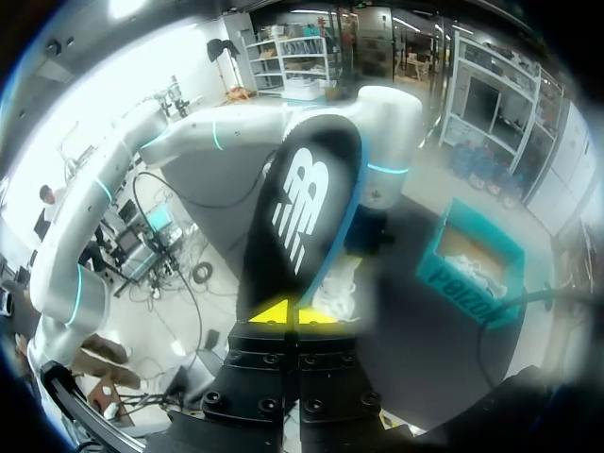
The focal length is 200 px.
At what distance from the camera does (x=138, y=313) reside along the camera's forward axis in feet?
4.536

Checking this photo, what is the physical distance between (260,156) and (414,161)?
6.314 ft

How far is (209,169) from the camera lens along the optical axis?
1.098 m

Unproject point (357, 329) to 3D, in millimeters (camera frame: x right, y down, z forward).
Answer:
(178, 295, 510)

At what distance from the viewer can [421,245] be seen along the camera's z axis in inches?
24.43

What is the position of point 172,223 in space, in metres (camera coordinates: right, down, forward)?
(-1.322, -0.060, 1.841)

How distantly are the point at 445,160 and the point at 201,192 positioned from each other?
9.027 feet

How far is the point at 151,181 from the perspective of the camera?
2.731 m

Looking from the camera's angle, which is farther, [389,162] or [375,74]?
[375,74]

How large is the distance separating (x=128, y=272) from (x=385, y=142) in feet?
7.175

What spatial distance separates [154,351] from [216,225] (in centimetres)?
144.9

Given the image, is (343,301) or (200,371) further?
(200,371)

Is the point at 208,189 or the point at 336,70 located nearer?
the point at 208,189

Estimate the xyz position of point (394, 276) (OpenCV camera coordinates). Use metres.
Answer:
(0.318, 0.156, 0.580)

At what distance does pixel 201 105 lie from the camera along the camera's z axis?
11.596ft

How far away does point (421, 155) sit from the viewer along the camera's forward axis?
6.790 ft

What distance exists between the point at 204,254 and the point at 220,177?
3.054 ft

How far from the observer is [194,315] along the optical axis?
134.8 centimetres

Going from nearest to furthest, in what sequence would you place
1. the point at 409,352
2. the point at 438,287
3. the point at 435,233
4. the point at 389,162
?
1. the point at 389,162
2. the point at 409,352
3. the point at 438,287
4. the point at 435,233

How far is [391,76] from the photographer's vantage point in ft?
12.080

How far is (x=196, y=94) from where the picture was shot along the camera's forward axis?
328.6 centimetres

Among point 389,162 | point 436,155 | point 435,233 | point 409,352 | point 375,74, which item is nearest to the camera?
point 389,162

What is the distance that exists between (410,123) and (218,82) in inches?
196.32
